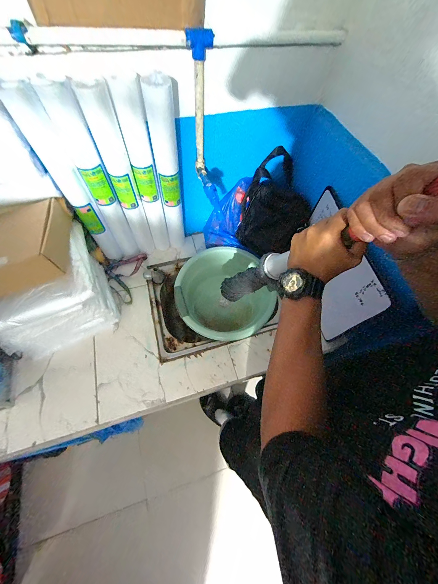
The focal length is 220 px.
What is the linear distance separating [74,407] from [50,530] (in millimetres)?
1066

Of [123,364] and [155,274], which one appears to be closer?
[123,364]

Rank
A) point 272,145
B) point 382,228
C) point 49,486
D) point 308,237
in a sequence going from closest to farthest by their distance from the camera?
point 382,228 → point 308,237 → point 272,145 → point 49,486

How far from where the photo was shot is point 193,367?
66.4 cm

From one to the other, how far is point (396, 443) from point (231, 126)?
2.447 ft

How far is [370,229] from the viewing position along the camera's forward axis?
25.6 centimetres

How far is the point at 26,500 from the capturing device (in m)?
1.10

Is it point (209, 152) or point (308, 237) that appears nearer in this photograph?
point (308, 237)

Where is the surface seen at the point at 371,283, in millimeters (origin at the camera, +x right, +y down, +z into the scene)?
(357, -20, 511)

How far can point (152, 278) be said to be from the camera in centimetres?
78.5

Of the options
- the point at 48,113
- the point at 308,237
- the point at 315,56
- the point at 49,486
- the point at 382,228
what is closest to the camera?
the point at 382,228

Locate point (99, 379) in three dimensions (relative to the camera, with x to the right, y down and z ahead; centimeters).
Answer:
(-35.0, 25.4, 63.6)

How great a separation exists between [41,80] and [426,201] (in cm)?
62.6

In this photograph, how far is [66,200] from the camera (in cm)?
58.7

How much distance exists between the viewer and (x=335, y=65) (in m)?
0.56

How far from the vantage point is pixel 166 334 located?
71.6cm

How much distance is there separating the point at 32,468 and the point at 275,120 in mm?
1977

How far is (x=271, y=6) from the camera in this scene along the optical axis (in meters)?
0.89

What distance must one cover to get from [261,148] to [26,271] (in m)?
0.72

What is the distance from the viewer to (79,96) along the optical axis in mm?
415

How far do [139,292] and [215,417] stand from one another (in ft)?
2.97

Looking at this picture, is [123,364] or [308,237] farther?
[123,364]

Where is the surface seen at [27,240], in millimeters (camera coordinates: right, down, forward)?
(-425, -115, 483)
